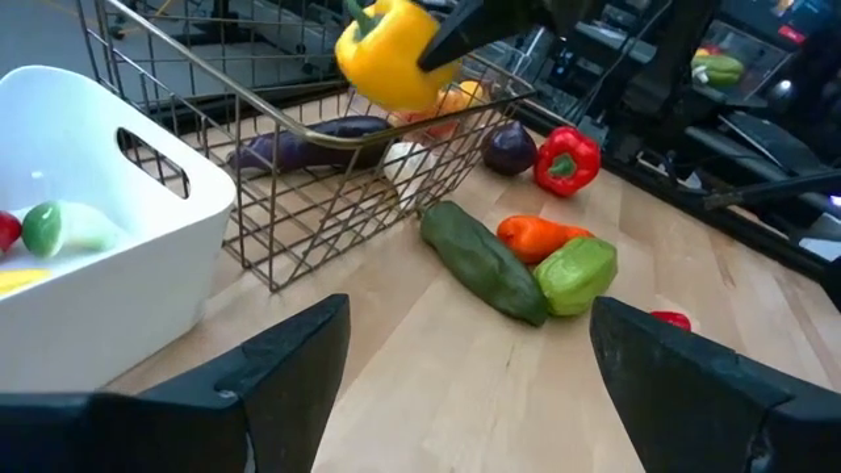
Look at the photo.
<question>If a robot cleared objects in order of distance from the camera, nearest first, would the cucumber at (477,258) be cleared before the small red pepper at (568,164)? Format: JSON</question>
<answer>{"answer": "yes"}</answer>
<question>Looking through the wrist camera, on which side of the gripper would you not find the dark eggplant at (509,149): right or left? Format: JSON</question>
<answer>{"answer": "left"}</answer>
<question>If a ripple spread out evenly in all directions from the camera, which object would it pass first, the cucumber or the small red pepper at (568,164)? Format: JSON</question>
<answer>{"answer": "the cucumber"}</answer>
